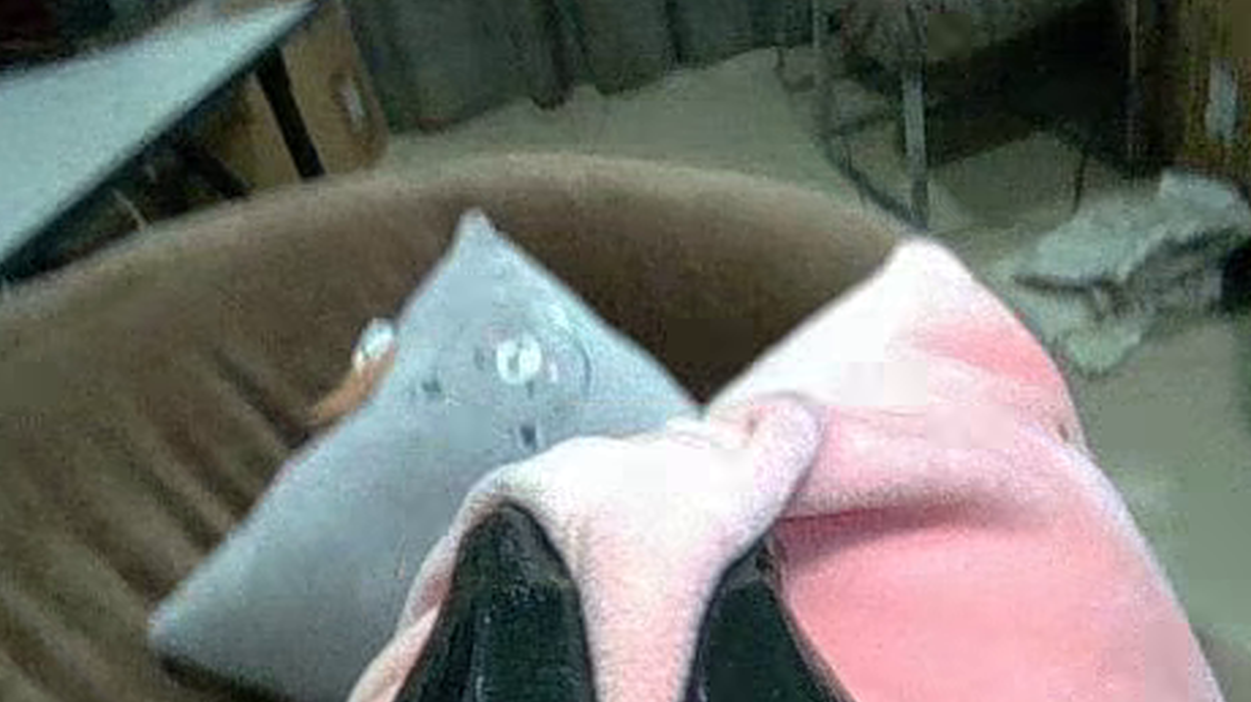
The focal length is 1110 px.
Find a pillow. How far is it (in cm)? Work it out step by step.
Pixel: (507, 368)
Opposite edges: (263, 690), (585, 306)
Apparent span = sqrt((585 - 263)^2 + (690 - 306)^2) = 501 px
Actual span ≈ 25.9 cm
Distance from the camera = focal length * actual span / apparent span = 1110 * 25.9 / 501 = 57.4 cm
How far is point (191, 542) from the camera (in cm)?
58.7
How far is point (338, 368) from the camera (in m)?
0.642
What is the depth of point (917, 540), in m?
0.114
